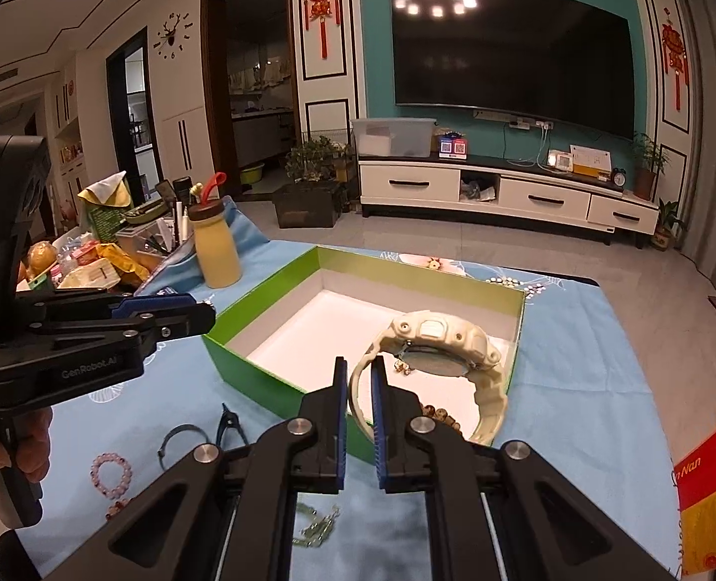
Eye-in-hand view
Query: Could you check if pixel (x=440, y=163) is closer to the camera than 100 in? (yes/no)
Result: yes
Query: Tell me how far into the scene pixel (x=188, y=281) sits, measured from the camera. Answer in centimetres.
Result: 47.5
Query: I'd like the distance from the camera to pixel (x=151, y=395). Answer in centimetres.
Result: 28.8
